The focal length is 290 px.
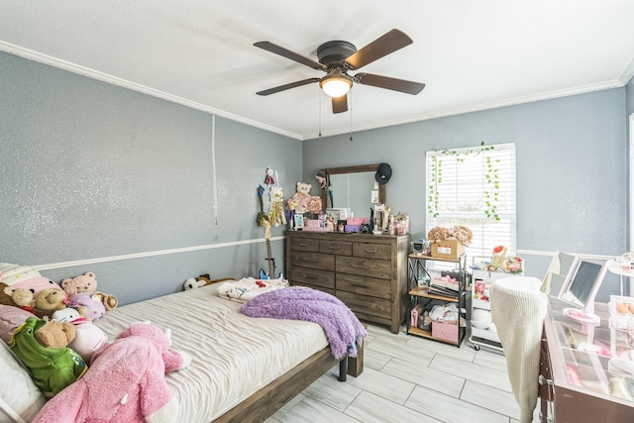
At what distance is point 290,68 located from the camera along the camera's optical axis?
240 cm

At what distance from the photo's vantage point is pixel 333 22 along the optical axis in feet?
5.86

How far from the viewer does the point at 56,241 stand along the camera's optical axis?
234 cm

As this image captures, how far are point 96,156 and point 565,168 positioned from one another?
440 centimetres

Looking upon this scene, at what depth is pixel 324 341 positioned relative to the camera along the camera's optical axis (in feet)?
7.15

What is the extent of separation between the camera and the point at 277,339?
1886 mm

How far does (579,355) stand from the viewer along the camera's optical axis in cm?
115

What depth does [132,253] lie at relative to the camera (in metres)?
2.78

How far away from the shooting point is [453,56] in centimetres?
220

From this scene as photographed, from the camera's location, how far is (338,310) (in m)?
2.34

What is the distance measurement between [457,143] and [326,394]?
2.97 metres

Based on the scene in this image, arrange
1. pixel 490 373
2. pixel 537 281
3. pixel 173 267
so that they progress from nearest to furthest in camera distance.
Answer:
pixel 537 281, pixel 490 373, pixel 173 267

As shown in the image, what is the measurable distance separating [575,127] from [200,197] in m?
3.94

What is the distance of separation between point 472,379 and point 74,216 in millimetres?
3584

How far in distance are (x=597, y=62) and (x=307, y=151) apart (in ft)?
11.2

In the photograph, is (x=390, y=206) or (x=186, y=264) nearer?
(x=186, y=264)

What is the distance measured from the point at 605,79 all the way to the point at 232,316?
382 cm

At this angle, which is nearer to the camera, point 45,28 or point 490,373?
point 45,28

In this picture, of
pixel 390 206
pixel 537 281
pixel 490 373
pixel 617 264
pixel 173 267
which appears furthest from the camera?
pixel 390 206

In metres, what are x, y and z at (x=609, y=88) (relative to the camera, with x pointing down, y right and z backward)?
(-1.13, 2.69, -2.67)

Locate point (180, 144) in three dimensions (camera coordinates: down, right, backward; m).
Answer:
(-0.74, -1.49, -3.18)

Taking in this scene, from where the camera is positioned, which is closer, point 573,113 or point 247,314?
point 247,314

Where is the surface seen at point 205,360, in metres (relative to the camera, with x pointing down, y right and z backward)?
(0.82, -0.62, -1.61)
